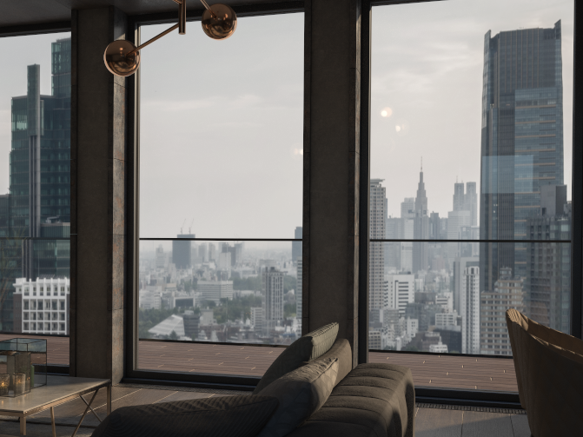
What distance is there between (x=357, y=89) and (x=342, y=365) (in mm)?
2899

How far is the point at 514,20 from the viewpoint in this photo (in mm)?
5634

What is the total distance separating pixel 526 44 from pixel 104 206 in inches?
133

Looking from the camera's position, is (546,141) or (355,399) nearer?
(355,399)

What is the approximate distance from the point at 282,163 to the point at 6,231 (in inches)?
99.7

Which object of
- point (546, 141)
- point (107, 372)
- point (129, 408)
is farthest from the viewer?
point (107, 372)

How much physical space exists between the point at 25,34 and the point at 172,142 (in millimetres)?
1680

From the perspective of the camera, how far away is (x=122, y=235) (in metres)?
6.16

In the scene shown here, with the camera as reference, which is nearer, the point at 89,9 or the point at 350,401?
the point at 350,401

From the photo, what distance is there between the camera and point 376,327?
5.78 metres

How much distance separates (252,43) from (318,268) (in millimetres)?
1867

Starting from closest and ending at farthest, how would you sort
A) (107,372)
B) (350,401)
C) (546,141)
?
(350,401), (546,141), (107,372)

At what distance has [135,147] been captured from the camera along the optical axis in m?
6.26

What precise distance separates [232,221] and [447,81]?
193cm

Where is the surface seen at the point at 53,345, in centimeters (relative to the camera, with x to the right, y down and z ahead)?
(-203, 108, 640)

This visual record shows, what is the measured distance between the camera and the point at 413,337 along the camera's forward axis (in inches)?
225

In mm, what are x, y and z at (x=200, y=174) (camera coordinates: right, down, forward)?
(-734, -355, 6145)

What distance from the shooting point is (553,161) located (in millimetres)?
5537

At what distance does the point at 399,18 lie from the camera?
582 centimetres

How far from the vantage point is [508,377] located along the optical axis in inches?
218

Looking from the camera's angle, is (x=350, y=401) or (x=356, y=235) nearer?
(x=350, y=401)

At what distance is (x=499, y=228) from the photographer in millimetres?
5605

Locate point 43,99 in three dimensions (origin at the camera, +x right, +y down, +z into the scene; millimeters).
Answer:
(-2130, -1021, 6502)
